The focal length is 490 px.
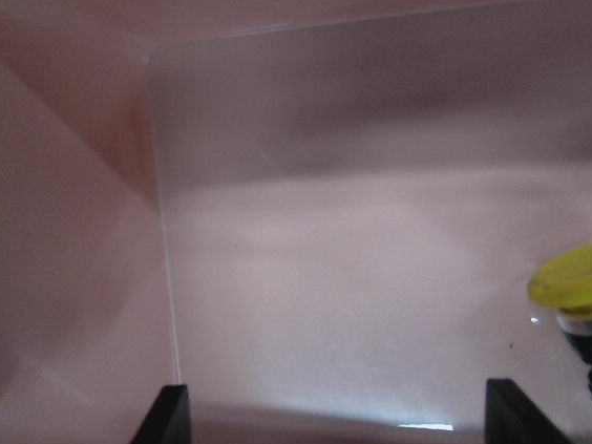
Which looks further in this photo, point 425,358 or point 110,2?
point 425,358

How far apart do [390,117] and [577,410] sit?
0.13 m

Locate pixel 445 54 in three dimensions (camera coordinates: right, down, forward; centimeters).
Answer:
(5.3, -5.9, 17.1)

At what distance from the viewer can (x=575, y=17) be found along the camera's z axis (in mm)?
160

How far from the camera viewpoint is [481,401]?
0.612 ft

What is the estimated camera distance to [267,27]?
0.601 feet

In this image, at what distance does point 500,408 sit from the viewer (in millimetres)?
134

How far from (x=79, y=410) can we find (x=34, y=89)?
0.359ft

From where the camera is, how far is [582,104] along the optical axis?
164mm

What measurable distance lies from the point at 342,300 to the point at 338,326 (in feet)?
0.04

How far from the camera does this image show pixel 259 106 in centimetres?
19.0

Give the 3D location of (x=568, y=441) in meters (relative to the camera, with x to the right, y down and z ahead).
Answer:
(0.062, 0.050, 0.111)

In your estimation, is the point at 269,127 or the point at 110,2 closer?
the point at 110,2

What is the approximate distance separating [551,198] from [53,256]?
171 millimetres

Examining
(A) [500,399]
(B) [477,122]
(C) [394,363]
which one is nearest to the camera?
(A) [500,399]

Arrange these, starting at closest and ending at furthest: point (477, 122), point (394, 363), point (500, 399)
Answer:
point (500, 399)
point (477, 122)
point (394, 363)

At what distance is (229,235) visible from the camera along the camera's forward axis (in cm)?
20.1

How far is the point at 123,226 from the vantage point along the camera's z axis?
18.9 centimetres

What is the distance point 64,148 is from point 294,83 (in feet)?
0.28

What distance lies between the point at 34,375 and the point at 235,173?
99 millimetres

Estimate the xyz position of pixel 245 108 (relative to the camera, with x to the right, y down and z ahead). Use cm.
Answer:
(-2.0, -4.5, 19.2)

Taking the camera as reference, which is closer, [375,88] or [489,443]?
[489,443]

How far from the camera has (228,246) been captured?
202 mm
